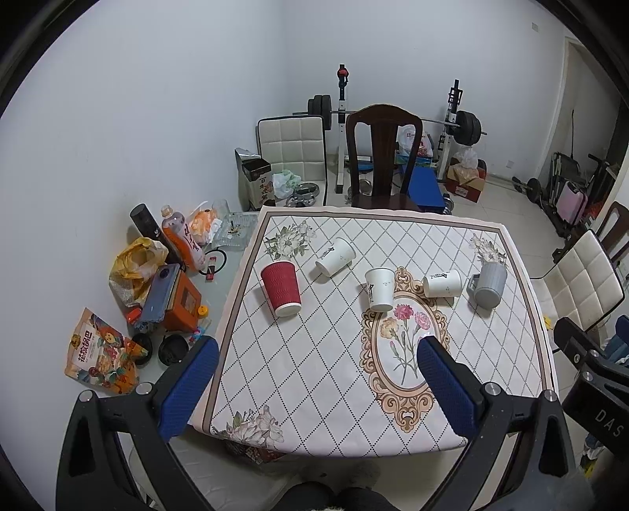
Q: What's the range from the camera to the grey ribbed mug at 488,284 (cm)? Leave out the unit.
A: 48.9
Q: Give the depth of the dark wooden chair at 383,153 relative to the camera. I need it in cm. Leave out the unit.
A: 118.5
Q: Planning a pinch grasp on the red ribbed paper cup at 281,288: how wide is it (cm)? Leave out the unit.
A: 7.9
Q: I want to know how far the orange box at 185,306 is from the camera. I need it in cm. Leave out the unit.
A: 51.8
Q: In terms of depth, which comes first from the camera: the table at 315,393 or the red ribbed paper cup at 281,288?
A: table
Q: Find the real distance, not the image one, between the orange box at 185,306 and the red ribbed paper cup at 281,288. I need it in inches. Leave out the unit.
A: 9.6
